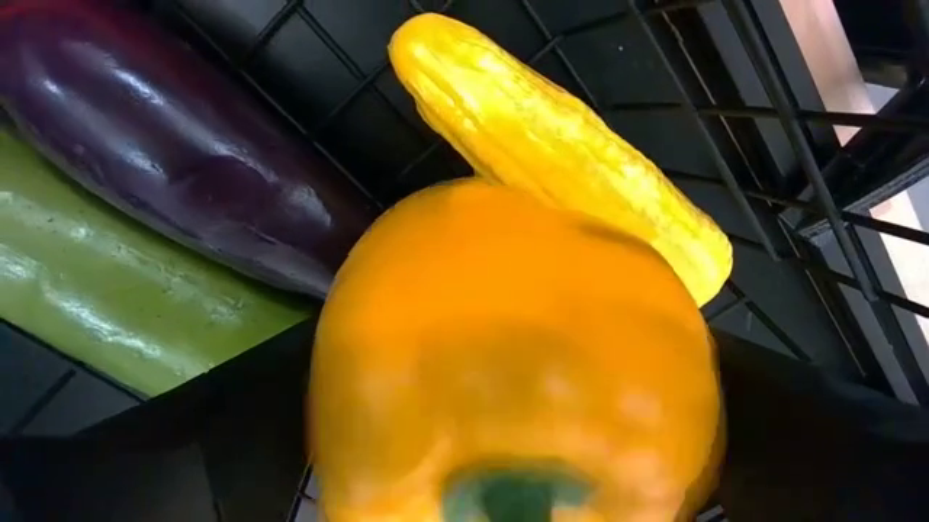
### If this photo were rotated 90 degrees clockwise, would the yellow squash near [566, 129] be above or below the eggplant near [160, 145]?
below

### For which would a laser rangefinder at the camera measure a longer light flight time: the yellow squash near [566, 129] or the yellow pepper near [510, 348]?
the yellow squash

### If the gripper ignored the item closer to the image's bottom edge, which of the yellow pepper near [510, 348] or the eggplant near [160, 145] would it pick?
the eggplant

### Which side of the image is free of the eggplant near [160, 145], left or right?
right

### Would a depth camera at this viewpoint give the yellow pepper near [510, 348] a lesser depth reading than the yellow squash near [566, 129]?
yes

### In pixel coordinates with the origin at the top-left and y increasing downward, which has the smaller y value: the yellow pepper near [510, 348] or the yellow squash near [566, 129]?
the yellow squash

